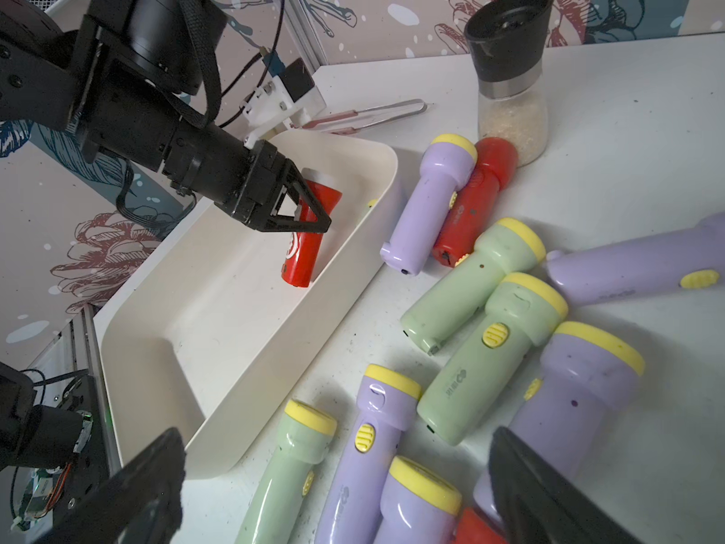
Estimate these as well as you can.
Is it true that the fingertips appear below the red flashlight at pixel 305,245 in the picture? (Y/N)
Y.
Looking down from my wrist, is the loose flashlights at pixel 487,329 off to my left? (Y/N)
N
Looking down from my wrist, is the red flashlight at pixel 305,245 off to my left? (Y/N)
Y
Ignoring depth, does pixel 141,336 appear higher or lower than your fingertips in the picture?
In the picture, pixel 141,336 appears higher than the fingertips.
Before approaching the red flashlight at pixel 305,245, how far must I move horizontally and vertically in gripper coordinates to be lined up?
In the gripper frame, pointing the fingers straight at the red flashlight at pixel 305,245 calls for a shift of 3.7 centimeters to the left and 3.9 centimeters down.
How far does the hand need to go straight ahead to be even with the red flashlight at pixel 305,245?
24.5 centimeters more.
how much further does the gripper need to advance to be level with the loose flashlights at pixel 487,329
Approx. 11.2 centimeters.
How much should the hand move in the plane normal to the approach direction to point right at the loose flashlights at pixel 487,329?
Go 10.4 centimeters to the right and 4.3 centimeters down.
